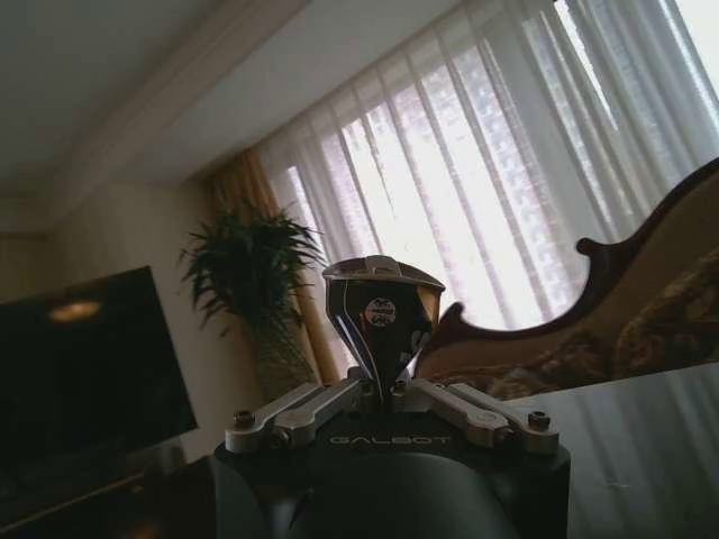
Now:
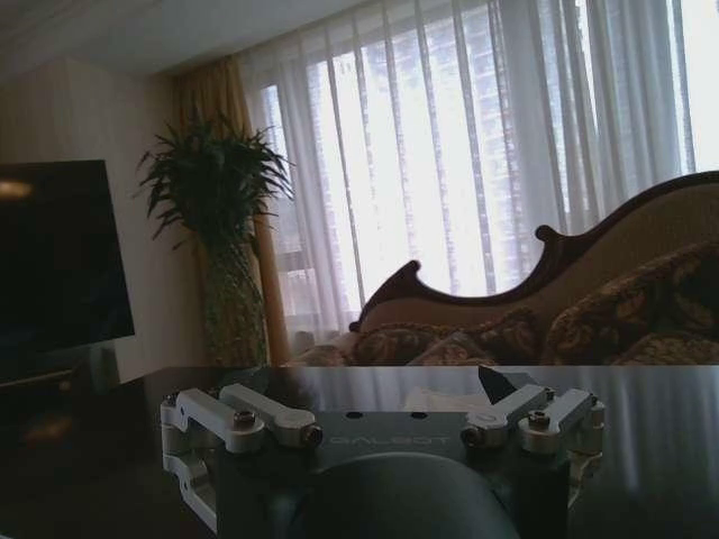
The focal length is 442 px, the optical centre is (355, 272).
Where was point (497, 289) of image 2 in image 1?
[549, 316]
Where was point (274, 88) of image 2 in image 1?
[294, 168]
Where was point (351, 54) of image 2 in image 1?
[358, 121]
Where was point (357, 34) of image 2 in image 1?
[360, 102]
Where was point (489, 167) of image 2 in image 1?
[515, 198]
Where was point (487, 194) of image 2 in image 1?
[519, 222]
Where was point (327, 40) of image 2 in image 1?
[333, 115]
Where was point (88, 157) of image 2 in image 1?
[135, 266]
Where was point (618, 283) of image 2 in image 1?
[680, 283]
